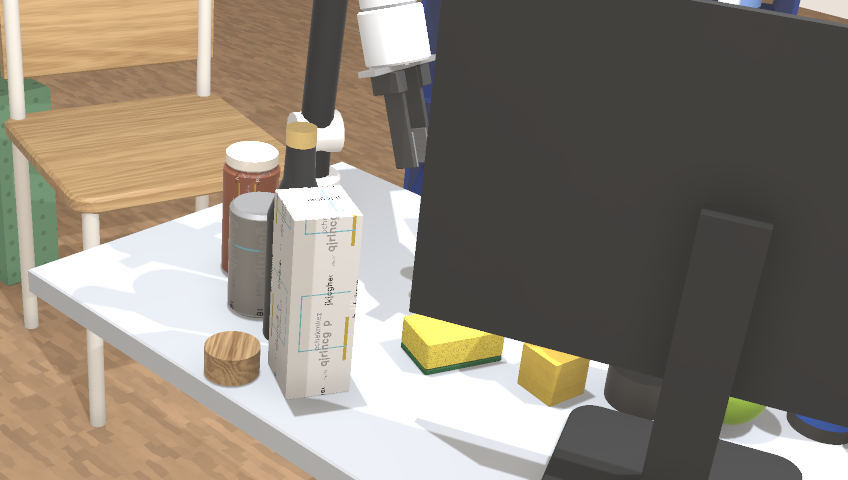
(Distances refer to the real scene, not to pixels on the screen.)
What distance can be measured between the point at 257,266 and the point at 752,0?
159.8 centimetres

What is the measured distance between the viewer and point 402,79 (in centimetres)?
114.9

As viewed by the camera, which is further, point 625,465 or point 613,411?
point 613,411

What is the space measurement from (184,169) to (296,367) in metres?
1.025

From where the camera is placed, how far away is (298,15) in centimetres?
460.2

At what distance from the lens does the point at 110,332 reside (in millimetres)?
1197

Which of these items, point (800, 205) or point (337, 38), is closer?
point (800, 205)

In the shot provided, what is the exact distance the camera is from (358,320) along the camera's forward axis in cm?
124.2

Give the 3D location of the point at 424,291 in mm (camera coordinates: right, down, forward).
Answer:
(0, 46, 1033)

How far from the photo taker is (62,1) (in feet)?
6.976

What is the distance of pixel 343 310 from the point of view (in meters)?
1.074

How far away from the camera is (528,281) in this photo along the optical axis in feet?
3.258

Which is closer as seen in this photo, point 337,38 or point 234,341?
point 234,341

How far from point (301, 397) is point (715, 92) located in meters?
0.486

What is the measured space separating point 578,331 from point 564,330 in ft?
0.041

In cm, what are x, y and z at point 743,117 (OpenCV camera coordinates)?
(24.4, -9.3, 87.4)

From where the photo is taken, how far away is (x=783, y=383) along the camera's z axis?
95.0cm
